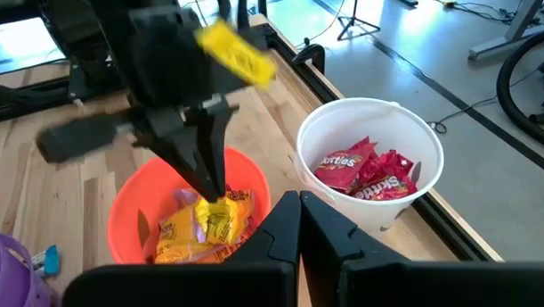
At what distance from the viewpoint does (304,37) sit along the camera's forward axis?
2.425m

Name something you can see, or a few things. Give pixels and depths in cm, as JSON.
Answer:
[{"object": "white cup", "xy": [372, 112], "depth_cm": 34.8}]

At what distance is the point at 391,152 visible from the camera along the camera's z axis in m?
0.347

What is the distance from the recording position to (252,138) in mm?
472

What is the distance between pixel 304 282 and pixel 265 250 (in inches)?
11.33

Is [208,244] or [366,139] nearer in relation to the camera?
[208,244]

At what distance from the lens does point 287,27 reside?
8.425 feet

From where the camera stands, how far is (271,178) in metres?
0.418

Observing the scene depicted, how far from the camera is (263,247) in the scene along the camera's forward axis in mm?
64

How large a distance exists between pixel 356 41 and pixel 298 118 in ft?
7.016

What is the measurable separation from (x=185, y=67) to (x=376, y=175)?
0.238 m

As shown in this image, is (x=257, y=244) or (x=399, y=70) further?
(x=399, y=70)

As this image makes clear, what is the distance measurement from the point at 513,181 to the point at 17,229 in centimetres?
182.1

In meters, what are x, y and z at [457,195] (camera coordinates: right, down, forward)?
(0.881, 0.202, 1.356)

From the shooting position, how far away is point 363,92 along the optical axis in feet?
6.299

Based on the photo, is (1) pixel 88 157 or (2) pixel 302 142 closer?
(2) pixel 302 142

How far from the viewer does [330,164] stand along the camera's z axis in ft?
1.116

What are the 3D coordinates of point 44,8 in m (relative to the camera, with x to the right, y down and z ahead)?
(-0.344, -0.219, 0.436)
